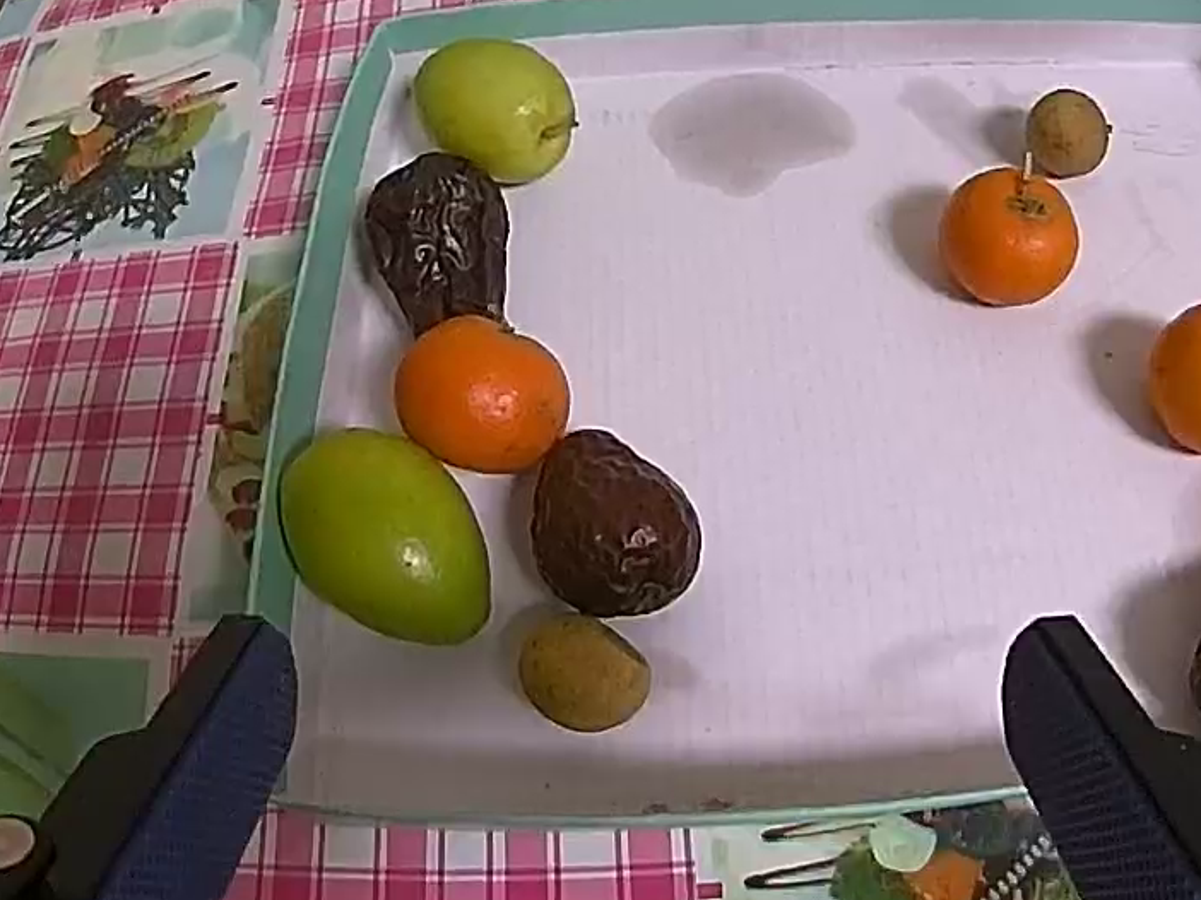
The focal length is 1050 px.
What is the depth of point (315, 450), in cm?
21.9
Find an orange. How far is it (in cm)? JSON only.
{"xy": [479, 397], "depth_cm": 22.6}
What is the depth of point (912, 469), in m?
0.242
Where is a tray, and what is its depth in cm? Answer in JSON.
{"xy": [907, 474], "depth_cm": 24.2}
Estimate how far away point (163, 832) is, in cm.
7.6
